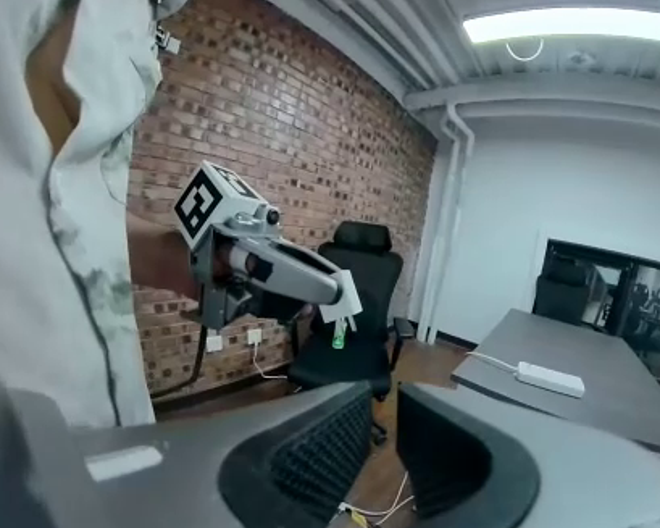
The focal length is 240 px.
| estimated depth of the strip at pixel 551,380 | 18 inches |
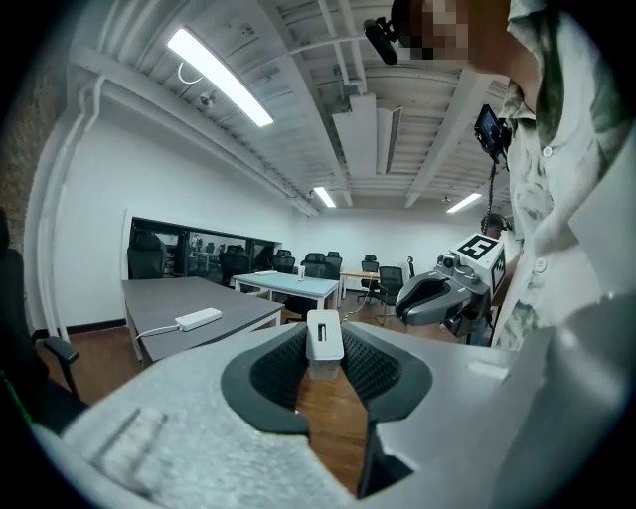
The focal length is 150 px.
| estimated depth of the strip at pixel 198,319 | 19 inches |
